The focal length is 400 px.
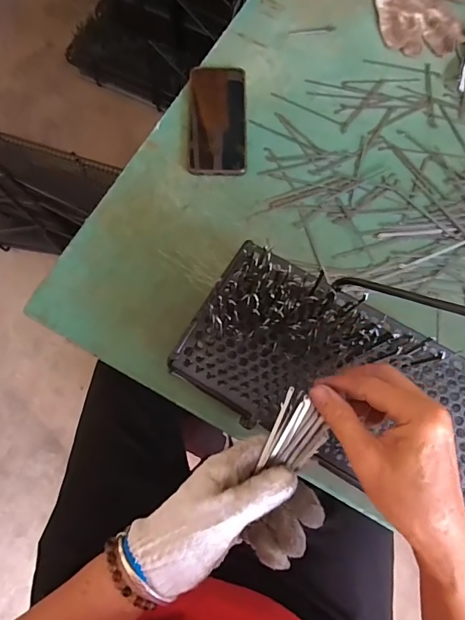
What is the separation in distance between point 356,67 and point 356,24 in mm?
75

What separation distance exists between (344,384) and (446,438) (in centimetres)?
7.2

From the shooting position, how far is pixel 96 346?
0.461m

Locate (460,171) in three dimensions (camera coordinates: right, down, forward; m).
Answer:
(0.300, -0.182, 0.531)

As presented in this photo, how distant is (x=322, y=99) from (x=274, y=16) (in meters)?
0.162

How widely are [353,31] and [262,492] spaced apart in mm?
636

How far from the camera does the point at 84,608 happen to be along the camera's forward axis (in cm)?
26.8

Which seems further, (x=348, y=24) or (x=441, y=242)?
(x=348, y=24)

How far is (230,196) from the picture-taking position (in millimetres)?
515

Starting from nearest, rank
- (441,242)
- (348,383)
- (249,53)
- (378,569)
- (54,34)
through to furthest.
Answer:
(348,383)
(378,569)
(441,242)
(249,53)
(54,34)

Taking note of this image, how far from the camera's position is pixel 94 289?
476mm

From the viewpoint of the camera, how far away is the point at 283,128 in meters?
0.542

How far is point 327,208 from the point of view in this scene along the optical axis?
1.666 feet

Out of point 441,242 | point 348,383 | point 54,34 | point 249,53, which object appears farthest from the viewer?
point 54,34

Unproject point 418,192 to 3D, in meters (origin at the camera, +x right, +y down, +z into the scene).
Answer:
(0.238, -0.151, 0.518)

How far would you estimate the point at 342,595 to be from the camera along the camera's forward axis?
1.368ft

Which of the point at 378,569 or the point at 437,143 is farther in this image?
the point at 437,143

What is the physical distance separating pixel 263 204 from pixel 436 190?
0.225m

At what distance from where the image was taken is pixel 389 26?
59.1cm

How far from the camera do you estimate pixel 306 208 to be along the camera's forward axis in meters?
0.507

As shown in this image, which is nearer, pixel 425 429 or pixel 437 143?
pixel 425 429

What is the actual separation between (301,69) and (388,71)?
12.4 cm

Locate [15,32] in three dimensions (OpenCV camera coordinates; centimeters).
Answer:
(-93.4, -119.6, 173.9)
